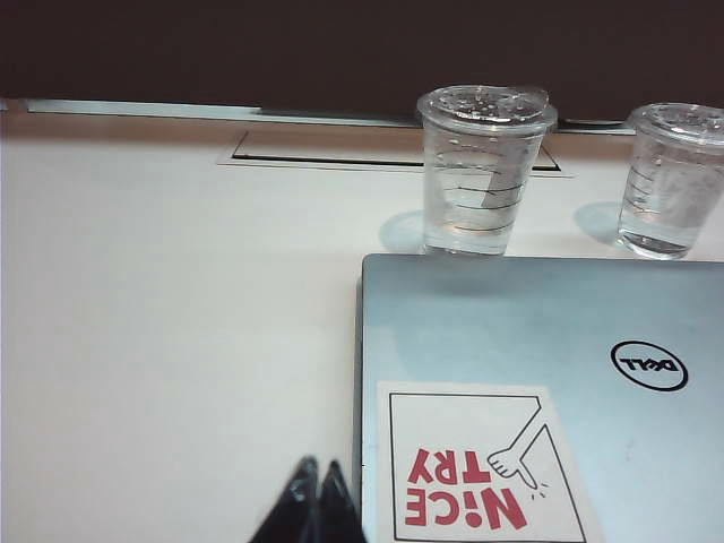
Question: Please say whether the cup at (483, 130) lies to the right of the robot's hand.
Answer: yes

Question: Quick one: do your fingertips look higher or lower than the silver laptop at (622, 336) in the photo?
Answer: The fingertips are lower in the photo.

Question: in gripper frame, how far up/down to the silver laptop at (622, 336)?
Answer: It's 11cm down in the gripper's frame.

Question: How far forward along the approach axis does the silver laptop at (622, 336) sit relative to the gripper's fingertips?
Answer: Roughly 20cm ahead of the tips.

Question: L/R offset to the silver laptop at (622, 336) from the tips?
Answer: Close to 16cm right.

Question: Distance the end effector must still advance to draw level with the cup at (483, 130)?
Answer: I'd say 27cm.

